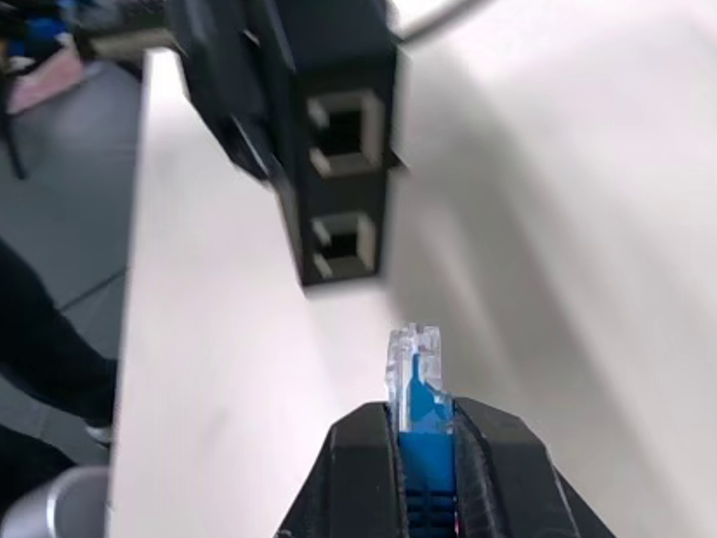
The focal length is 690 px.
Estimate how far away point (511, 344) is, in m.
0.21
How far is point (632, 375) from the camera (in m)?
0.19
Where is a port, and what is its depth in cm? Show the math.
Position in the image: (348, 118)
Edges: (311, 136), (382, 131)
Size in pixels = sqrt((382 - 311)^2 + (136 - 131)^2) = 71 px
Real size ≈ 1.3 cm
Distance = focal length * real size / size in pixels = 690 * 1.3 / 71 = 12.6 cm
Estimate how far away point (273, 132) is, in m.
0.14
